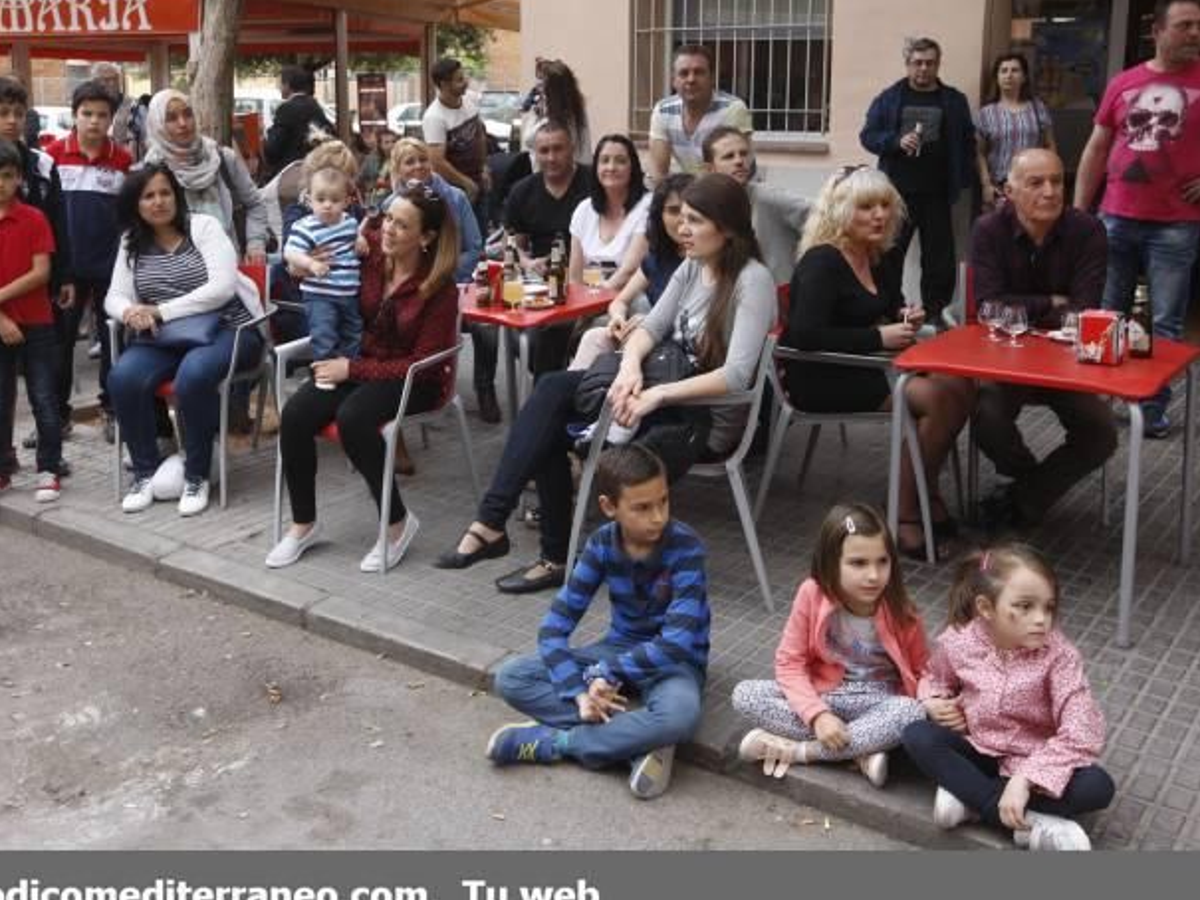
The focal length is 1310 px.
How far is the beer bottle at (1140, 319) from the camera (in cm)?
444.1
